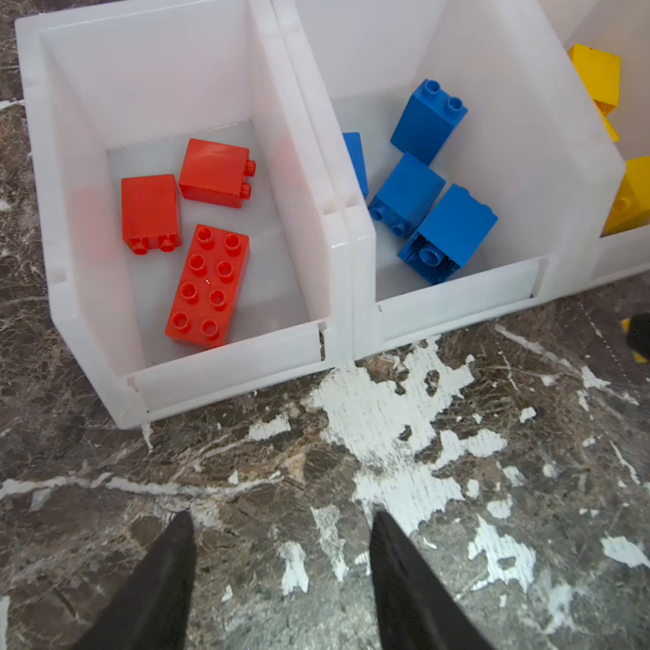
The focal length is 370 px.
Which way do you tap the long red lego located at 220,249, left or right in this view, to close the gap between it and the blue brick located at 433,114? right
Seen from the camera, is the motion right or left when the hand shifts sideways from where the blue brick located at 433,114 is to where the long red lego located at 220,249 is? left
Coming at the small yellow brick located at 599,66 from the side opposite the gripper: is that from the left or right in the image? right
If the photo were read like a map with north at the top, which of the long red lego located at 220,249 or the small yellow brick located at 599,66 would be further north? the small yellow brick
